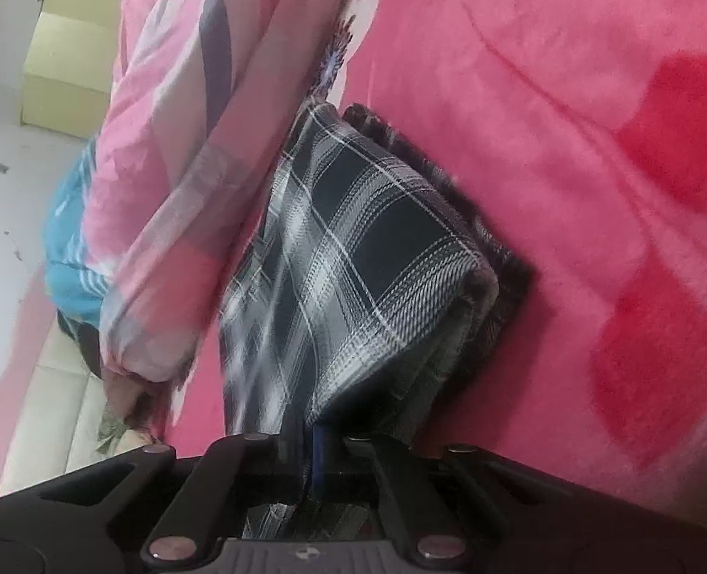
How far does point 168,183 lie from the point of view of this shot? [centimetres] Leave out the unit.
57

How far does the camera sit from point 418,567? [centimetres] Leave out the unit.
5

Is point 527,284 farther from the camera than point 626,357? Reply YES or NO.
YES

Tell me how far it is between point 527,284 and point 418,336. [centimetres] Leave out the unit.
5

